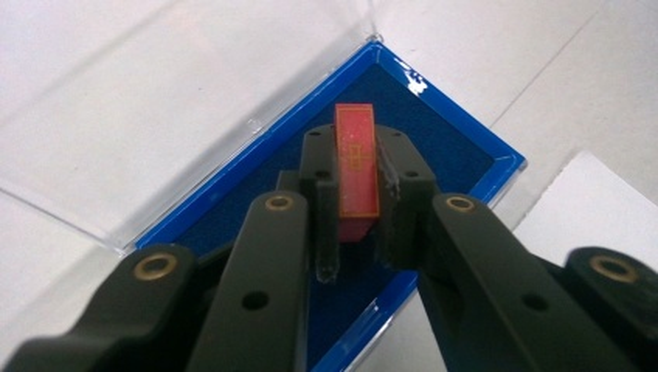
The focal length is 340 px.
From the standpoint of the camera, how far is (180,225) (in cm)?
12.4

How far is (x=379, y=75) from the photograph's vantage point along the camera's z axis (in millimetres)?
147

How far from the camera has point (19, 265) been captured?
0.13m

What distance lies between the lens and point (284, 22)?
0.17 meters

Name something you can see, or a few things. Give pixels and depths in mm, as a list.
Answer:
- open case (466, 146): 137 mm

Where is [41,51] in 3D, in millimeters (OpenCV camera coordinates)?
(-140, -66, 163)

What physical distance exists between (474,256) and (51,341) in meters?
0.07

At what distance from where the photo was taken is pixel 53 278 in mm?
132

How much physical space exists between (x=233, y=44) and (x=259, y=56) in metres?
0.01

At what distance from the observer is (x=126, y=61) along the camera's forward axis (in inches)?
6.39

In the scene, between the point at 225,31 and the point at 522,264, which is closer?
the point at 522,264

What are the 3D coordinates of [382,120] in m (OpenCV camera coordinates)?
(0.022, -0.028, 0.140)

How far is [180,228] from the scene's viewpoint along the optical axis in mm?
124

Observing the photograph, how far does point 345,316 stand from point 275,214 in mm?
60

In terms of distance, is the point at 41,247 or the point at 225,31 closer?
the point at 41,247

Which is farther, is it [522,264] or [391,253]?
[391,253]

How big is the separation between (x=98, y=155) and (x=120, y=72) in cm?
4.3

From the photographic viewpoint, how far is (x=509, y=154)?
135 millimetres
